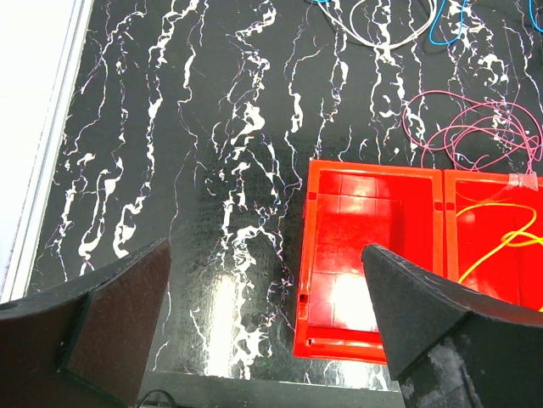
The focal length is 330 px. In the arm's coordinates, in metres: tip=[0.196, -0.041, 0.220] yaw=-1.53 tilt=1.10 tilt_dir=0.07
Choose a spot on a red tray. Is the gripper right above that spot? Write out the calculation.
Red tray: pixel (359, 204)
Going straight down, the gripper lands at: (279, 272)
Offset right in the picture ≈ 0.088 m
Offset up in the picture ≈ 0.075 m
Picture right, in the arm's axes = (cos(yaw), sin(yaw)) = (cos(-1.53), sin(-1.53)) = (0.041, -0.999)
Picture up, in the arm's axes = (-sin(yaw), cos(yaw)) = (0.999, 0.041)
Move = offset right × picture right + offset up × picture up = 0.088 × (0.041, -0.999) + 0.075 × (0.999, 0.041) = (0.079, -0.085) m
Goal = tip + move = (0.196, -0.041) + (0.079, -0.085) = (0.275, -0.126) m
Length of the move = √(0.079² + (-0.085)²) = 0.116 m
Lined up (within 0.02 m)? 0.116 ≥ 0.02, so no
